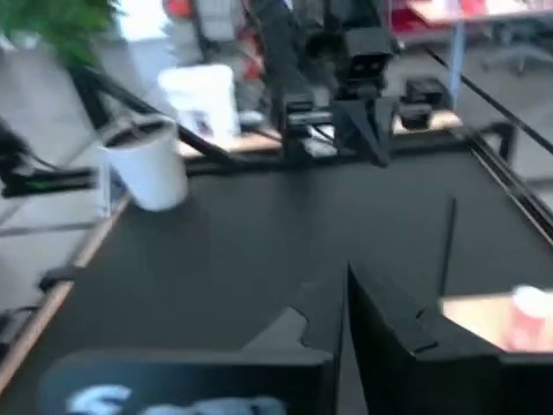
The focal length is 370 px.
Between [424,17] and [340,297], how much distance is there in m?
2.657

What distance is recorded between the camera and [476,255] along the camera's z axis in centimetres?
49.2

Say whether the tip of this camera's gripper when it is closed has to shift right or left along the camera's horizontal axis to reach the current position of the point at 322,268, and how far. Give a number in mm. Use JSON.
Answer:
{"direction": "right", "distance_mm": 46}

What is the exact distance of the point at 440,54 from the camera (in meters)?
4.010

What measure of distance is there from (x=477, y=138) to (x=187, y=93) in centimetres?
200.8

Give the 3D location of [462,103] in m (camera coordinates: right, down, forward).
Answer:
(1.502, -0.841, 2.878)

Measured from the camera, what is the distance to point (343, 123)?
40.7 cm

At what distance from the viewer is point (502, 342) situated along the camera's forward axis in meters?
0.337

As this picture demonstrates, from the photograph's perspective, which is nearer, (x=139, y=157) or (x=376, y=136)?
(x=376, y=136)

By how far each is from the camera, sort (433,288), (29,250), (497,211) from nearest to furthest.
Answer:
(433,288) < (497,211) < (29,250)

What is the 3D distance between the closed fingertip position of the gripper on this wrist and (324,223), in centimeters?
49.7

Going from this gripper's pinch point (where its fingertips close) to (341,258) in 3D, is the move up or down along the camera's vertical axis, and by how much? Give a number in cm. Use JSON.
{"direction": "down", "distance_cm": 5.5}

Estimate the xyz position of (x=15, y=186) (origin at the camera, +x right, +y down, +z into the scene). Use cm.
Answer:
(-55.0, -4.5, 82.9)

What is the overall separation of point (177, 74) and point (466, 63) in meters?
2.912

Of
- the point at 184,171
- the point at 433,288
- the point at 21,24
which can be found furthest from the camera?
the point at 184,171

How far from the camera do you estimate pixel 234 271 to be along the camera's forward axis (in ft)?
1.791

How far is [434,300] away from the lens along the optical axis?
445mm

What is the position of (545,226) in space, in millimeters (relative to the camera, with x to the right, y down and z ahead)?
(386, 27, 499)

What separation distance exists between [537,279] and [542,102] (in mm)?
3028

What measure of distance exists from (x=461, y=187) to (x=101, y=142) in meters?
0.626

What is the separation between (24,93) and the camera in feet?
14.857

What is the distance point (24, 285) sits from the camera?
1926 mm

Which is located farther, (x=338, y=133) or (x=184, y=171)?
(x=184, y=171)

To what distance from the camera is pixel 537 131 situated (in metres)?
2.380

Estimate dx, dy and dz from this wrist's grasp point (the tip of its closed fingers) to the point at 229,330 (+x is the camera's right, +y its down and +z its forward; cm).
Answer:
(-7.6, 13.2, 35.4)

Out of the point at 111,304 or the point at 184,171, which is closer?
the point at 111,304

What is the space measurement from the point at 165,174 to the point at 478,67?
12.661 feet
